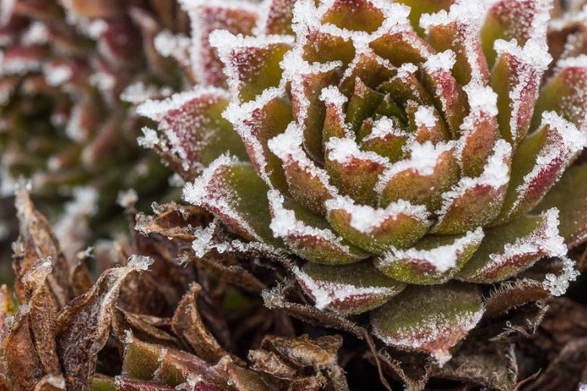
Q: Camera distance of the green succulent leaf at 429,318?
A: The distance from the camera to the green succulent leaf at 429,318 is 13.8 cm.
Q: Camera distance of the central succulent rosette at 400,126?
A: The distance from the camera to the central succulent rosette at 400,126 is 14.0 cm.
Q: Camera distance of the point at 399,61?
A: The distance from the camera to the point at 399,61 is 14.1 cm.
